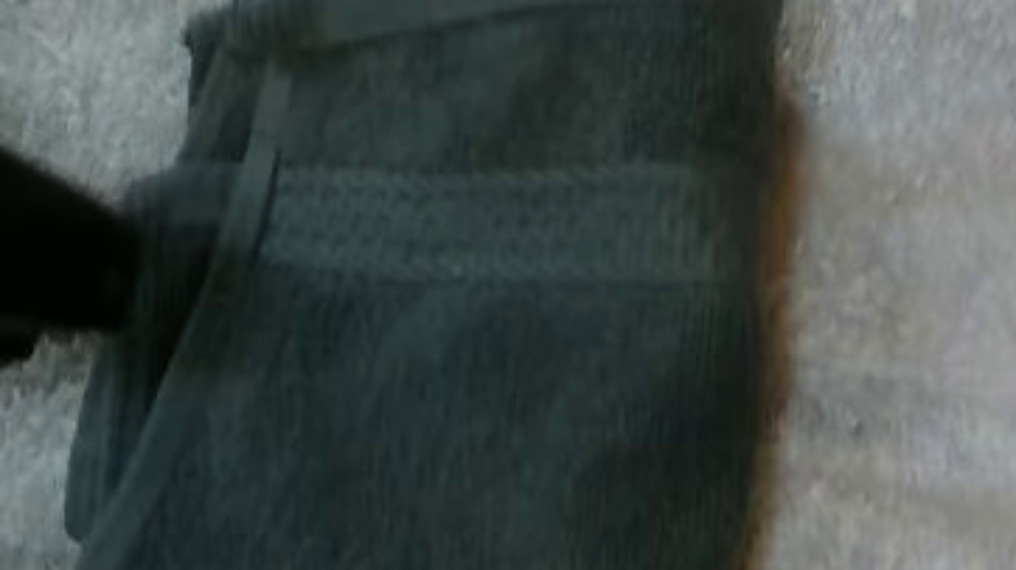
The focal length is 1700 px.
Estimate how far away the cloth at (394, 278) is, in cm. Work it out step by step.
True size ≈ 13.7 cm
Opposite edges: (151, 244), (756, 329)
Size in the image = √((756 - 151)² + (329 - 244)²) = 611 px
Depth = focal length × true size / size in the image = 1700 × 13.7 / 611 = 38.1 cm
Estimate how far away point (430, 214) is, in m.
0.372
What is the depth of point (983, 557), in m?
0.355
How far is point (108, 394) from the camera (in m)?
0.387
